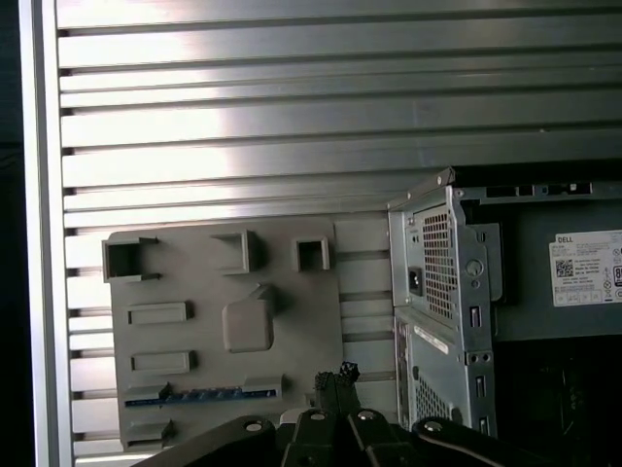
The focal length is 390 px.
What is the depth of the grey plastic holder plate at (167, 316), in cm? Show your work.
Physical size ≈ 21.6 cm
Edges: (115, 341), (340, 323)
Size in the image = √((340 − 115)² + (341 − 323)²) = 226 px
Distance = focal length × physical size / size in the image = 390 × 21.6 / 226 = 37.3 cm
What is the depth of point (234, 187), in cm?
38.0
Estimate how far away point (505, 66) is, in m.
0.39
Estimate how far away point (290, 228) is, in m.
0.38
